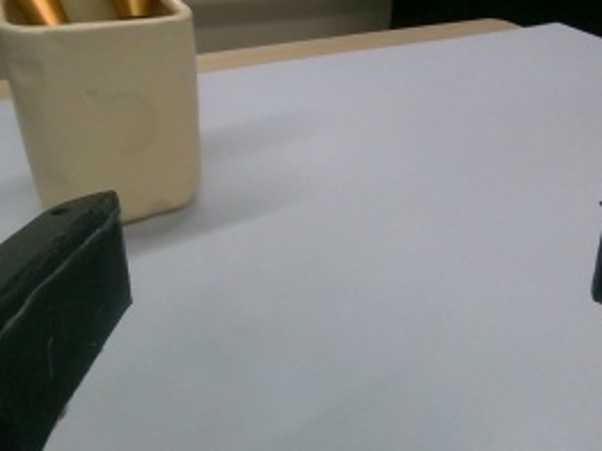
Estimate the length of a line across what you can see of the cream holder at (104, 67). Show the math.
Real size ≈ 7.8 cm
Opposite edges: (17, 110), (194, 90)
Size in the image = √((194 − 17)² + (110 − 90)²) = 178 px
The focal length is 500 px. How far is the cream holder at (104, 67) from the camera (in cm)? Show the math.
Distance from the camera = focal length × real size / size in the image = 500 × 7.8 / 178 = 21.9 cm
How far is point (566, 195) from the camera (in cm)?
32.1
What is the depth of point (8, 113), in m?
0.36
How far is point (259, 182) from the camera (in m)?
0.31
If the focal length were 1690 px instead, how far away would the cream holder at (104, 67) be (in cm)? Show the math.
Distance from the camera = focal length × real size / size in the image = 1690 × 7.8 / 178 = 74.1 cm
